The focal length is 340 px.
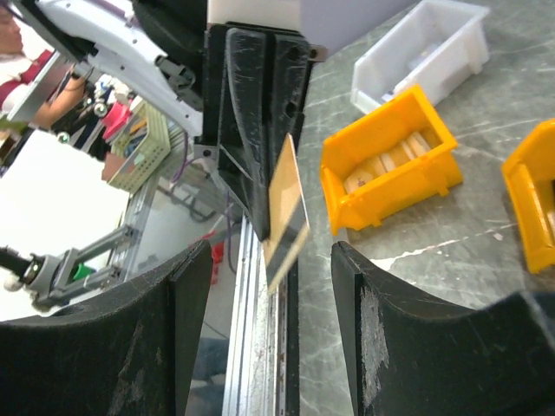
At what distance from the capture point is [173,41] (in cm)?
26.8

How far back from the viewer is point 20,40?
1370 mm

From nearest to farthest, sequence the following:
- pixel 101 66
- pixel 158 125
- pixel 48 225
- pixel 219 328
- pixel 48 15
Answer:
pixel 48 15 → pixel 101 66 → pixel 219 328 → pixel 158 125 → pixel 48 225

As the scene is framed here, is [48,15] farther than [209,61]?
Yes

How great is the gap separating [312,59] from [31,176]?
2.72 m

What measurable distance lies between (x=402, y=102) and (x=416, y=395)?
1.388 feet

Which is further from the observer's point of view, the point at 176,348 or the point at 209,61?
the point at 209,61

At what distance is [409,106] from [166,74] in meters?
0.29

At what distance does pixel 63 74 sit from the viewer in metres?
0.94

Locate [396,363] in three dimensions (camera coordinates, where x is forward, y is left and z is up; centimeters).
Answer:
(7.3, -2.4, -3.4)

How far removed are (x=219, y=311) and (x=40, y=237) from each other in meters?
2.09

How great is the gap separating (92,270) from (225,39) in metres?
0.95

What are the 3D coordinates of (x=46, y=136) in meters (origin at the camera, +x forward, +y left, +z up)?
(2.582, 1.820, 0.529)

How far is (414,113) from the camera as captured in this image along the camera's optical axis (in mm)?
442

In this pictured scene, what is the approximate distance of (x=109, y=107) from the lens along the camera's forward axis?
1443mm

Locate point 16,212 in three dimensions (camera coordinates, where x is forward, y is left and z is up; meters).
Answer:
(2.117, 1.683, -0.045)

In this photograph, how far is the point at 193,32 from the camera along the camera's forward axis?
262 mm

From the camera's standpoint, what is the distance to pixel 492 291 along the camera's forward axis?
13.10 inches

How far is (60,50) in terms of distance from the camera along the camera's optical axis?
0.45m

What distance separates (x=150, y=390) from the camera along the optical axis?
0.293 ft

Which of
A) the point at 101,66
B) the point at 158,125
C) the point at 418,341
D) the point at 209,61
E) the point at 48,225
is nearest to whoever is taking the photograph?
the point at 418,341

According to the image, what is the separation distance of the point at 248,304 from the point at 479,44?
485mm

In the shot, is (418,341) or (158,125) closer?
(418,341)
